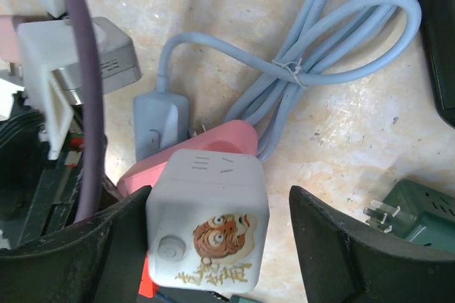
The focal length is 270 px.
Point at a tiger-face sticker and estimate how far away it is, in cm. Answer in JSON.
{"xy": [223, 239], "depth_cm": 11.5}
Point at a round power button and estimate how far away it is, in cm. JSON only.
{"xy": [171, 249], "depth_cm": 11.7}
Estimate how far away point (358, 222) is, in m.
0.09
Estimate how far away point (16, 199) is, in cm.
14.9
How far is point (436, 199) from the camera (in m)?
0.21
